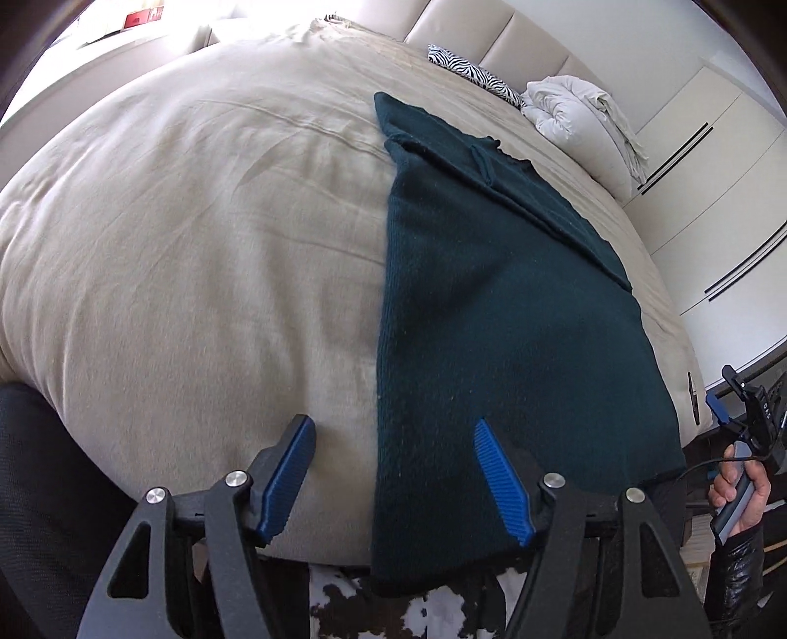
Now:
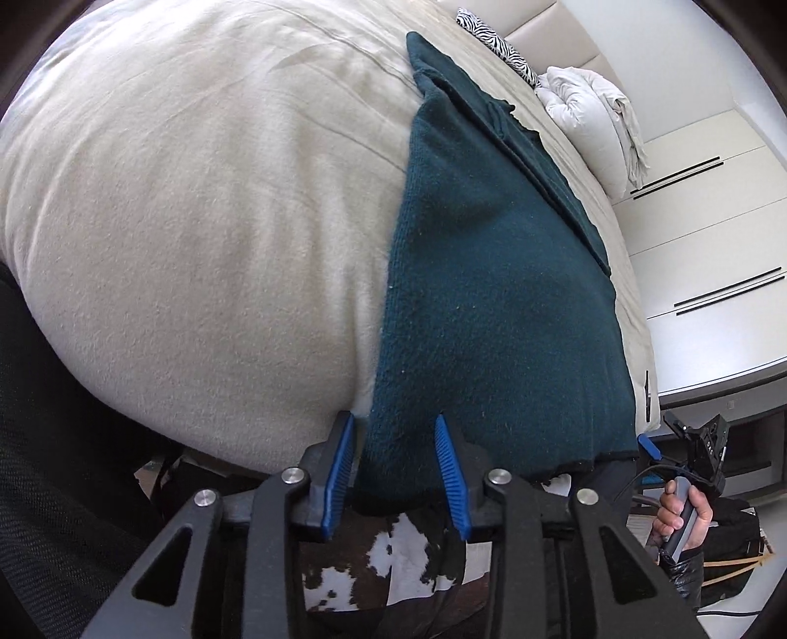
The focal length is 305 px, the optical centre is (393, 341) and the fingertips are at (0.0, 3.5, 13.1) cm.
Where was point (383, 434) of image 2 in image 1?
[387, 531]
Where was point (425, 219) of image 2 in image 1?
[409, 315]
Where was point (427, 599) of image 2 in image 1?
out of view
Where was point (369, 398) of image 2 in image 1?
[371, 504]
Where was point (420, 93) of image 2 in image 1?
[394, 162]
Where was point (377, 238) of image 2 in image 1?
[361, 348]
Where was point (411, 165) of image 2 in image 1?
[389, 256]
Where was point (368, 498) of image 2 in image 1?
[385, 583]
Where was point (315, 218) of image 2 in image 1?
[297, 347]
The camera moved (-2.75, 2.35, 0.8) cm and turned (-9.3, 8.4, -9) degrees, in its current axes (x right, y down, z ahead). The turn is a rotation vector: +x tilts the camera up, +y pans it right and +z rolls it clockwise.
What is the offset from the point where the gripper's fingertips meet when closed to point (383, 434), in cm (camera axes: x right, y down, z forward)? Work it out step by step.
Same point in image 1: (387, 531)
Lens distortion: significant, but it mostly cancels in the depth
With the camera's turn undone = (387, 531) rotated by (9.3, -8.4, 9) degrees = (320, 465)
Shift in x = 320 - 383 = -63 px
Pixels from centre = 320 - 393 = -73 px
Depth = (focal length · move right - pixels from centre · move ahead) / shift = (305 · (-2.75) - (-73) · 0.8) / (-63) = (-838.75 - (-58.4)) / (-63) = -780.35 / (-63) = 12.4 cm
Right of the camera = (x - centre x) · depth / focal length = (383 - 393) · 12.4 / 305 = -0.4 cm
Down from the camera = (y - centre y) · depth / focal length = (434 - 341) · 12.4 / 305 = 3.8 cm
Offset = (right, down, depth) - fingertips = (-0.4, 3.8, 12.4) - (0.0, 3.5, 13.1) = (-0.4, 0.3, -0.7) cm
Would closing now pinch that exact spot? yes
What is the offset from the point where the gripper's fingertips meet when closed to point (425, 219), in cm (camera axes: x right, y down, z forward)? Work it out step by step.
Same point in image 1: (409, 315)
Lens distortion: small
With the camera's turn undone = (409, 315) rotated by (9.3, -8.4, 9) degrees = (372, 263)
Shift in x = 372 - 425 = -53 px
Pixels from centre = 372 - 393 = -21 px
Depth = (focal length · move right - pixels from centre · move ahead) / shift = (305 · (-2.75) - (-21) · 0.8) / (-53) = (-838.75 - (-16.8)) / (-53) = -821.95 / (-53) = 15.5 cm
Right of the camera ≈ 1.7 cm
Down from the camera ≈ -6.6 cm
Offset = (right, down, depth) - fingertips = (1.7, -6.6, 15.5) - (0.0, 3.5, 13.1) = (1.7, -10.1, 2.4) cm
Would closing now pinch that exact spot? no
